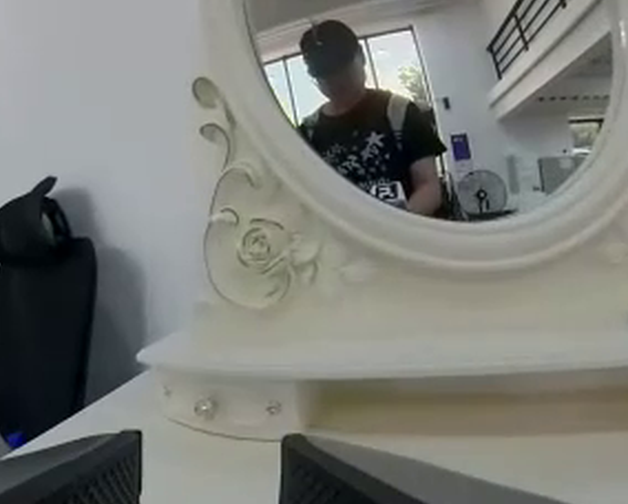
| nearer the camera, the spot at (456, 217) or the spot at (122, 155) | the spot at (456, 217) |
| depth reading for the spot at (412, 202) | 14.3 inches |
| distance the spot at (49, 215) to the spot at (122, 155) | 10.1 inches |
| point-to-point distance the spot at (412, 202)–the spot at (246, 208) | 7.4 inches |
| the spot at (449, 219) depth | 13.9 inches |
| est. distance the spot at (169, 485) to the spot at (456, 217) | 15.0 inches |
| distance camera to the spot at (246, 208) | 15.7 inches |
